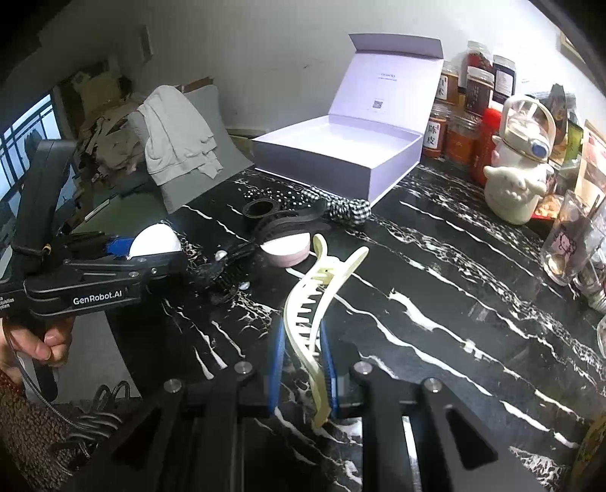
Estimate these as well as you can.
Which sits in front relative to the camera, the spot at [376, 427] or the spot at [275, 430]? The spot at [376, 427]
Does the gap between the lens and the spot at [172, 316] exceed 30 centimetres? Reply YES or NO. NO
dist the spot at [425, 152] to the spot at [443, 245]? About 30 centimetres
Which object lies further away from the lens, the spot at [210, 164] or the spot at [425, 152]? The spot at [210, 164]
How far off is the spot at [285, 459] from the spot at [172, 316]? About 16 centimetres
Please tell me the depth of the spot at [443, 245] as seen from the camera. About 23 centimetres
Depth estimate for the spot at [285, 459], please. About 11 centimetres
